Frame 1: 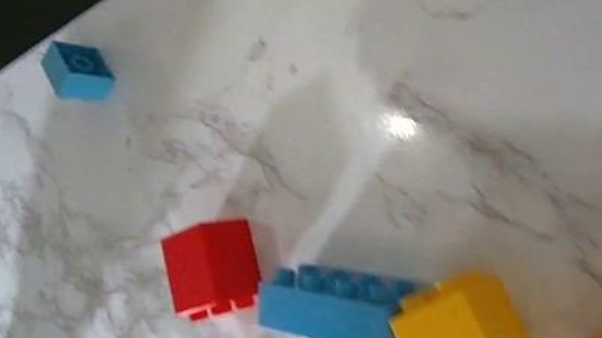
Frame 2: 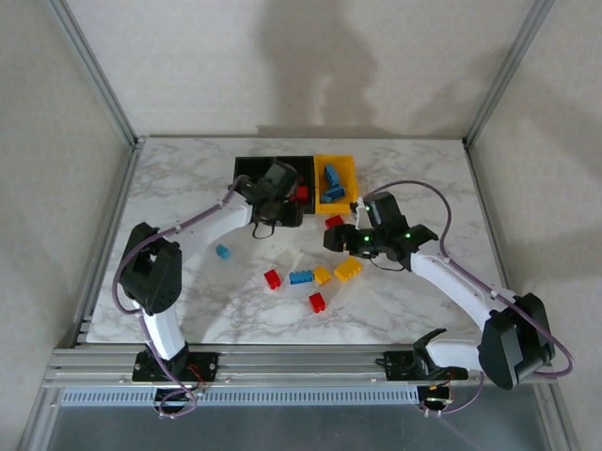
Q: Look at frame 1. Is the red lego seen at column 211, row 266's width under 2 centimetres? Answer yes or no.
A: No.
